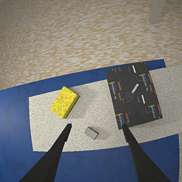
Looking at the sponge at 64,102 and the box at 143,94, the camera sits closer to the box.
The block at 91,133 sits 35.3 cm from the camera.
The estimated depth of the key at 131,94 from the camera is 31.1 cm.
